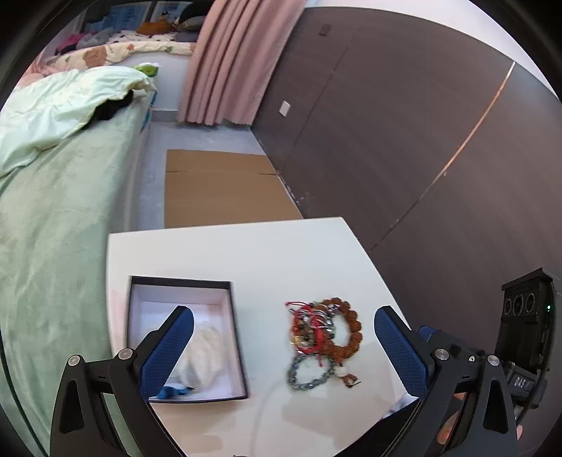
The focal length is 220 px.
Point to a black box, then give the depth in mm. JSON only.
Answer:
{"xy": [231, 337], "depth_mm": 181}

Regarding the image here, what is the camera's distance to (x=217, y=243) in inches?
11.76

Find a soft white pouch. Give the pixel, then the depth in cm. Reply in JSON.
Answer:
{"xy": [207, 355], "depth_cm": 18.9}

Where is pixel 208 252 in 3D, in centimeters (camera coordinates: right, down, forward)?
(-10.1, 1.0, 28.5)

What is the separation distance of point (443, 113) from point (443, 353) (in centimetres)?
75.5

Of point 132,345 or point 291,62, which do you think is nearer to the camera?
point 132,345

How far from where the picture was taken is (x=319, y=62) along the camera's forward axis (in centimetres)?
86.0

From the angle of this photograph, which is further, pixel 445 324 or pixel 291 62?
pixel 291 62

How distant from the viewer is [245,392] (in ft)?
0.49

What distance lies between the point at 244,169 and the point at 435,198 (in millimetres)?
1013

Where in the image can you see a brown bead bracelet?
(353, 333)

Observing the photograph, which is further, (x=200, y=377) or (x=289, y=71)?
(x=289, y=71)

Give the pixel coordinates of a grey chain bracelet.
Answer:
(305, 372)

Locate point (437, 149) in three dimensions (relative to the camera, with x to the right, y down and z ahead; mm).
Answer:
(492, -301, 506)

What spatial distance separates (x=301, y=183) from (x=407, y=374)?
1115 mm

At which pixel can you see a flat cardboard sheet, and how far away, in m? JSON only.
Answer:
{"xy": [218, 186], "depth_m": 1.045}

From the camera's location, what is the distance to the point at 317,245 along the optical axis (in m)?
0.38

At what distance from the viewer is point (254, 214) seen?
39.74 inches

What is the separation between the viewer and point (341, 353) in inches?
9.54

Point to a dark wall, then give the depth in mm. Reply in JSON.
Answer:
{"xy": [403, 140], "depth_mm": 605}

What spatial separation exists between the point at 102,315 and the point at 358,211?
85.7 cm

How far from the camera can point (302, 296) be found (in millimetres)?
300

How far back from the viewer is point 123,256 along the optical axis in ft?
0.74
